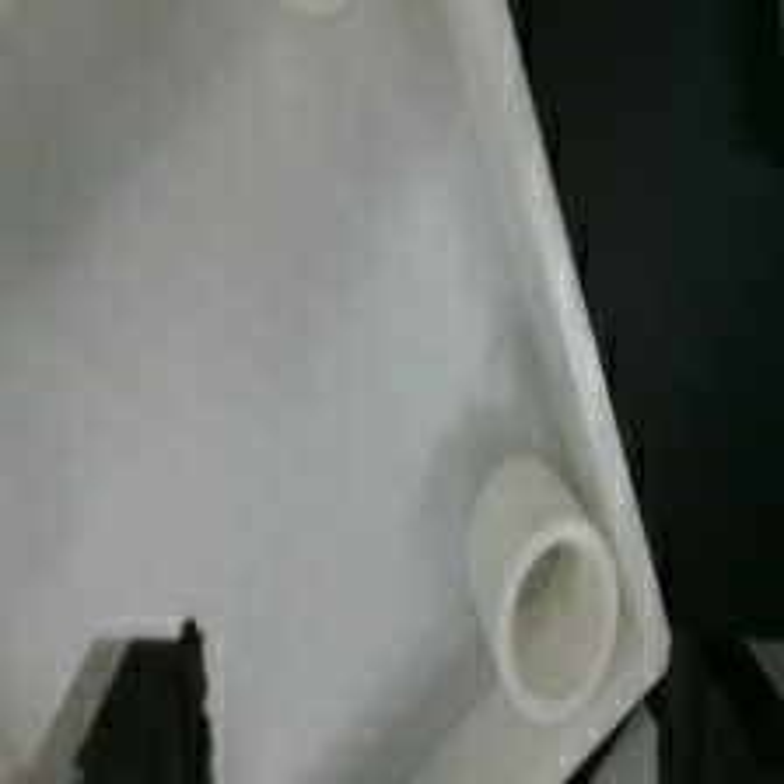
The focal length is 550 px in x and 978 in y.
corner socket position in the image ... (554,603)
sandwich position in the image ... Not in the image
